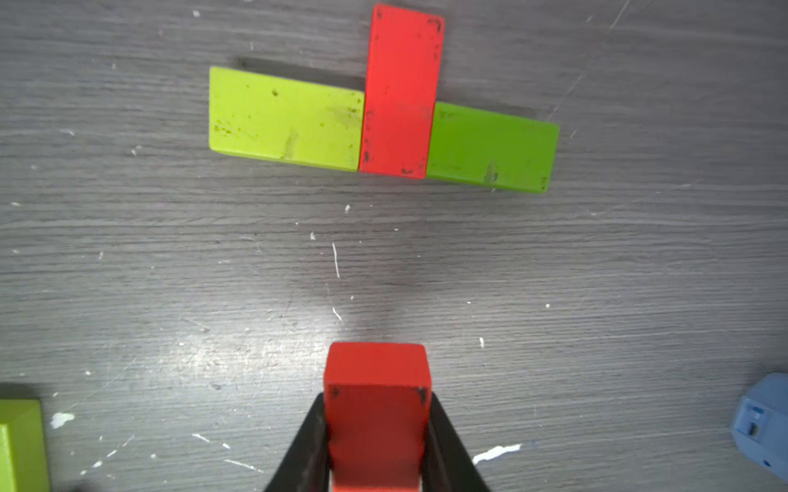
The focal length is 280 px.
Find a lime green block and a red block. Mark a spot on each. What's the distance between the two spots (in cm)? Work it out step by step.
Lime green block: pixel (488, 149), depth ≈ 12.3 cm
Red block: pixel (406, 39), depth ≈ 11.1 cm
Gap across the image ≈ 5.3 cm
Depth gap = 12.3 - 11.1 = 1.2 cm
Distance = sqrt(gap across the image^2 + depth gap^2) = sqrt(5.3^2 + 1.2^2) = 5.4 cm
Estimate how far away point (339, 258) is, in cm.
13.6
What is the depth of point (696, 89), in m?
0.142
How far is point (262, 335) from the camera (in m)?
0.139
